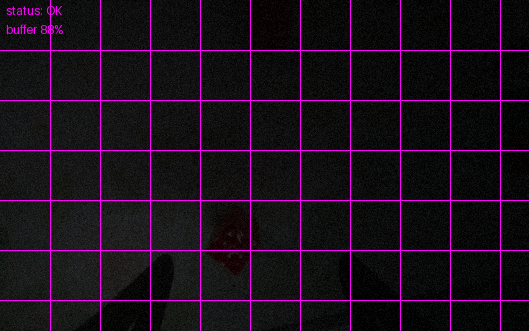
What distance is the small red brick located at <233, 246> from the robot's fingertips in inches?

approx. 2 inches

